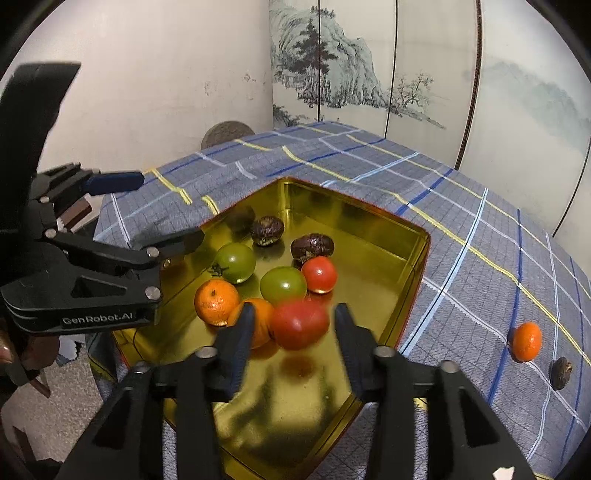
Along the camera's depth axis, is the big red tomato at [299, 324] farther or closer than the gold tin tray at [388, 229]?
Answer: Closer
How should the small red tomato at [320, 275] be displaced, using the camera's left/right, up/down and forward/back directions, so that it sits where the gold tin tray at [388, 229] is?
Answer: 74 millimeters to the right; 41 millimeters up; 32 millimeters forward
To put the big red tomato at [299, 324] where the gold tin tray at [388, 229] is, should it go right or left in the photo?
Answer: Right
Does the big red tomato at [299, 324] have a width below 20 millimeters?
Answer: Nope
As seen in the frame, should the big red tomato at [299, 324] be carried up or down to reach the gold tin tray at [388, 229]?
Answer: Up
